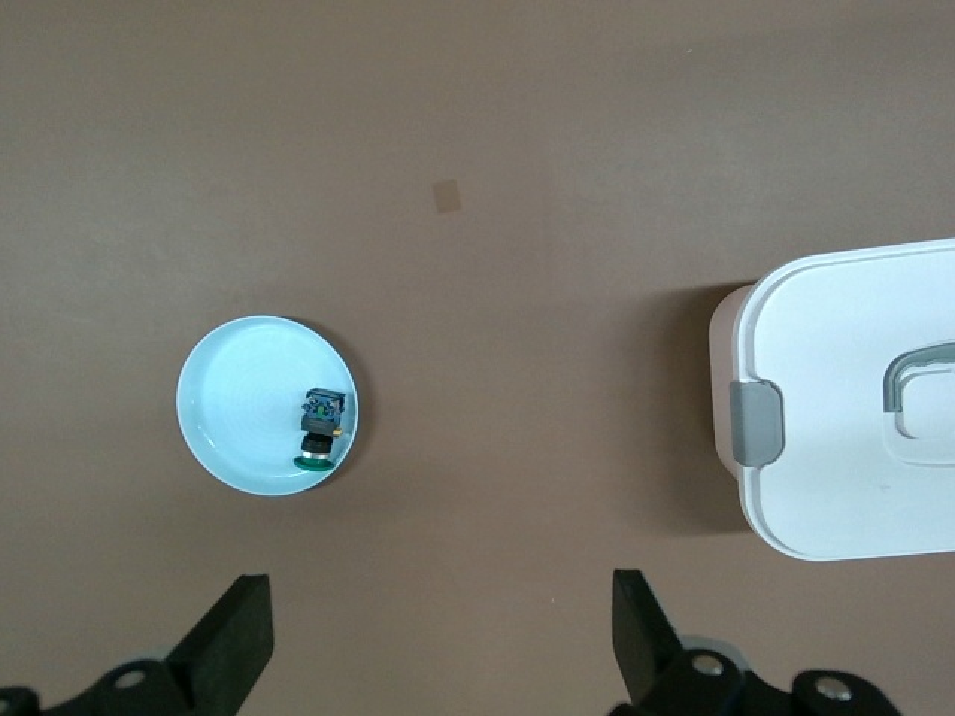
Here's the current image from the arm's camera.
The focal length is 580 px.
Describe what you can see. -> On a plain brown surface, a small electrical-looking part with a green end sits on a round pale blue plate to the left, a white lidded box with grey fittings is partly in view on the right, and two dark gripper fingers show at the bottom.
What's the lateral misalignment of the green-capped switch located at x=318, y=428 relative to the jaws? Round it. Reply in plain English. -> For the green-capped switch located at x=318, y=428: 0.15 metres to the left.
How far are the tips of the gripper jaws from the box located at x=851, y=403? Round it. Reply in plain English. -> roughly 0.39 metres
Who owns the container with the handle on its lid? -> I can't tell who owns it from the photo.
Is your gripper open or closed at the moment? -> It's open.
